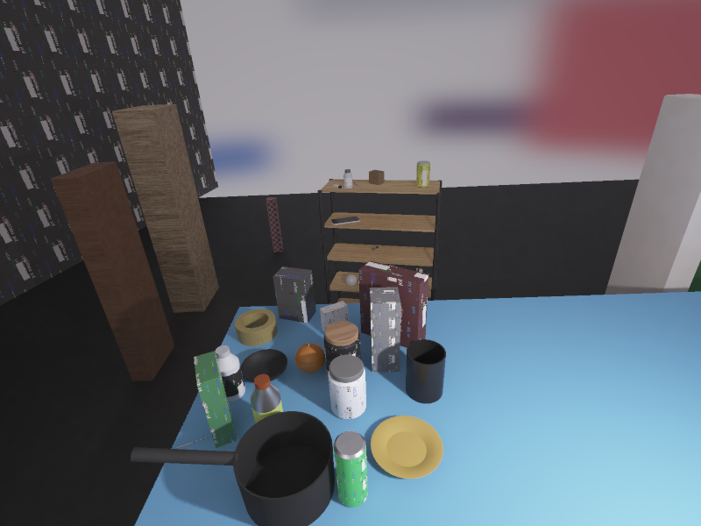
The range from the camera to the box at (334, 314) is 1080 millimeters.
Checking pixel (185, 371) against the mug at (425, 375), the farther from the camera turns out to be pixel (185, 371).
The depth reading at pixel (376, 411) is 845 millimeters.
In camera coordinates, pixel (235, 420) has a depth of 842 millimeters.
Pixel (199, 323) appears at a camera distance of 2691 millimeters.
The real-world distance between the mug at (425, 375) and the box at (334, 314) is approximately 345 millimeters.
